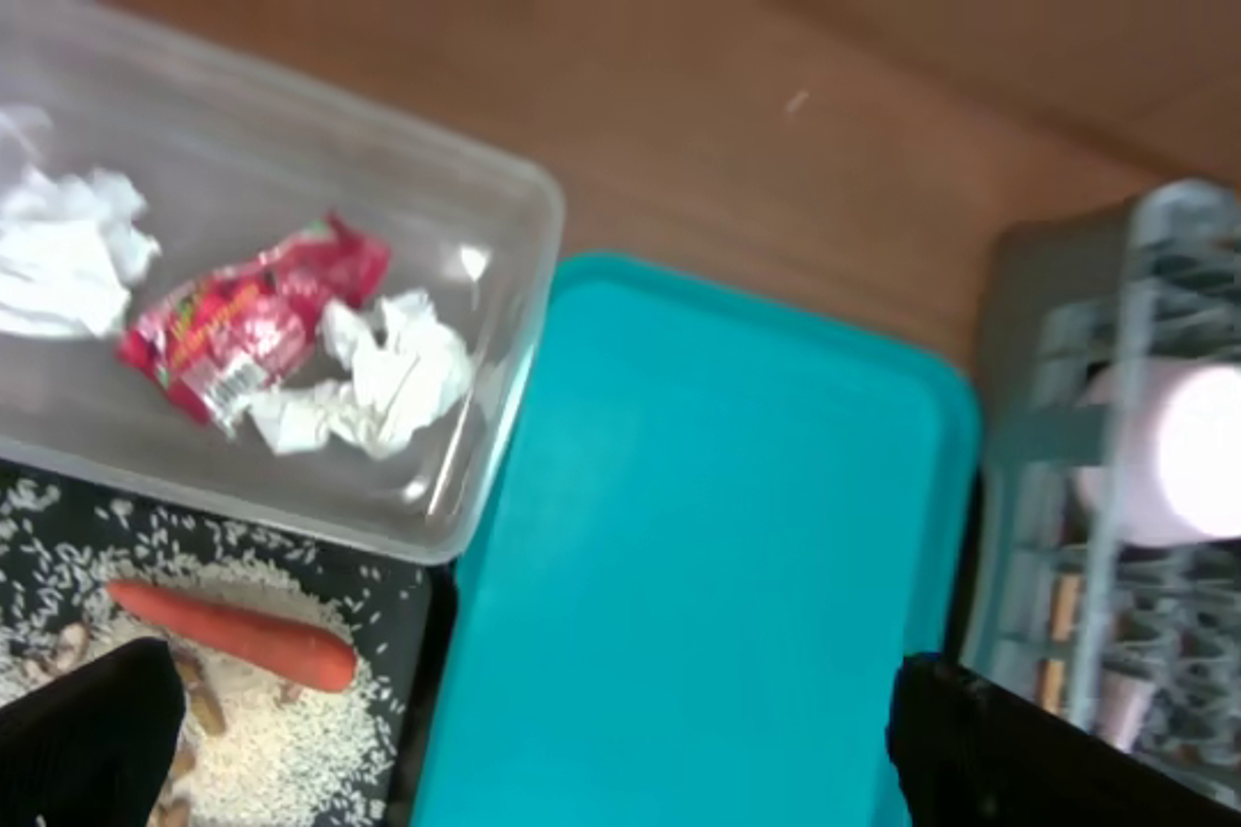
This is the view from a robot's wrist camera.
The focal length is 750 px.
How long is the red wrapper, measured along its longest visible side? Looks like 12.1 cm.
What gripper opening do I need for the red wrapper? 6.1 cm
